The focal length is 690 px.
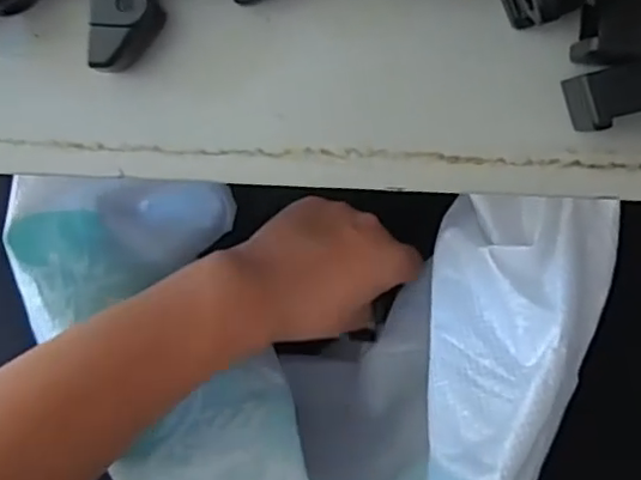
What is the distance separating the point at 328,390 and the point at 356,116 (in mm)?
285

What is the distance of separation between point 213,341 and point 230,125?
13.3cm

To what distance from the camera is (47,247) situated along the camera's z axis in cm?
34.5

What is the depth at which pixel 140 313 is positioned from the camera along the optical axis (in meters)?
0.305

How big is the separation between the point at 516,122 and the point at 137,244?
0.247m

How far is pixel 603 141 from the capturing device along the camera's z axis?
0.737ft

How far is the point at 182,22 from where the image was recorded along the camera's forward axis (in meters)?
0.224

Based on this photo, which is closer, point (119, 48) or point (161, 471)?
point (119, 48)

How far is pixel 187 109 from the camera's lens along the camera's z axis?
0.229m

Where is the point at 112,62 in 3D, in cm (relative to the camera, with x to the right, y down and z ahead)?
(-6.6, -5.6, 20.8)

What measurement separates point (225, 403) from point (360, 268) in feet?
0.332

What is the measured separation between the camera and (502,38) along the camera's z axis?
221 mm

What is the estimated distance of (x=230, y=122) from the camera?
0.753 feet

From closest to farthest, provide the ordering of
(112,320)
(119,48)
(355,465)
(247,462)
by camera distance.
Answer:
(119,48)
(112,320)
(247,462)
(355,465)

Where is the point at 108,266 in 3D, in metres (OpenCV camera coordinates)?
(-0.112, 0.013, 0.361)

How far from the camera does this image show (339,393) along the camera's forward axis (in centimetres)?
47.4

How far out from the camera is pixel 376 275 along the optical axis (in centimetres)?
39.7

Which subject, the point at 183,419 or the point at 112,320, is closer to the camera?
the point at 112,320

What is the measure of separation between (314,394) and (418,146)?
0.285 metres

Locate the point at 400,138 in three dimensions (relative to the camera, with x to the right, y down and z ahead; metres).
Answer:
(0.026, -0.034, 0.228)

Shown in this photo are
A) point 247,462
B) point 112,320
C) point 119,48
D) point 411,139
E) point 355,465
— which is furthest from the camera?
point 355,465

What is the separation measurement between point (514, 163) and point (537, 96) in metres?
0.023

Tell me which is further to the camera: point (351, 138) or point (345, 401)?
point (345, 401)
